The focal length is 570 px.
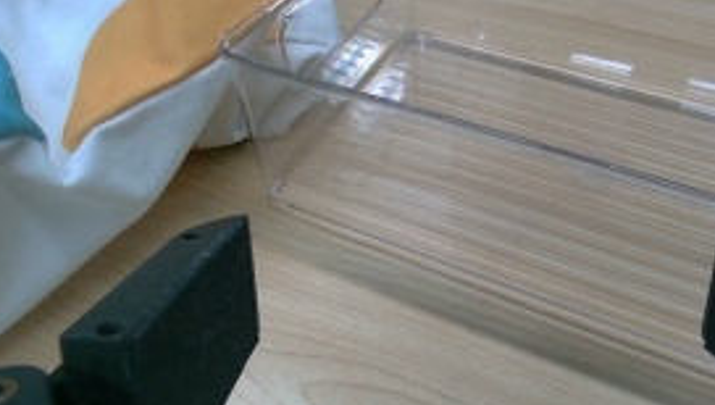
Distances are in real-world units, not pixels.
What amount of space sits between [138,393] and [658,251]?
0.211 meters

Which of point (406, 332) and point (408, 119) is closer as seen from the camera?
point (408, 119)

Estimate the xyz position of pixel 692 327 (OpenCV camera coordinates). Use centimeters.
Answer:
(12.2, 4.6, 19.4)

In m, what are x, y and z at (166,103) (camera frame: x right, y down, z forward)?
(-0.064, -0.034, 0.206)

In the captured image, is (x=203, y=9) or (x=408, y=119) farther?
(x=203, y=9)

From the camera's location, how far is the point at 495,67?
0.311 metres

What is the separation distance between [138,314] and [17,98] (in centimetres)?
14.2

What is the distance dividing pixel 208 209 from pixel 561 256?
15.1 cm

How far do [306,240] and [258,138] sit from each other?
0.046 metres

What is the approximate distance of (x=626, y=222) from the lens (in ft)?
0.754

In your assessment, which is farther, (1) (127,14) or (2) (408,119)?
(1) (127,14)

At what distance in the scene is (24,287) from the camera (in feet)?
0.685

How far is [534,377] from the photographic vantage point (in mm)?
189

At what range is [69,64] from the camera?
0.220m

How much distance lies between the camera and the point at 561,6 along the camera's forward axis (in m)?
0.351

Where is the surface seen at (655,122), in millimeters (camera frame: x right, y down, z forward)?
(150, -41, 271)

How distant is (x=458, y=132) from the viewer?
16.4 cm

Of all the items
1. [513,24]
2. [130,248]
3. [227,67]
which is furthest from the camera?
[513,24]

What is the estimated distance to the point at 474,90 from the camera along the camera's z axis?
0.300 m

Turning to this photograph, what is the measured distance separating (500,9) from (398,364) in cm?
24.8

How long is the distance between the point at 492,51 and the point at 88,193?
0.222 m

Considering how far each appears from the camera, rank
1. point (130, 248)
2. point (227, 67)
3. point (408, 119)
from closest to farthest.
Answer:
point (408, 119), point (227, 67), point (130, 248)

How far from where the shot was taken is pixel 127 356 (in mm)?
66
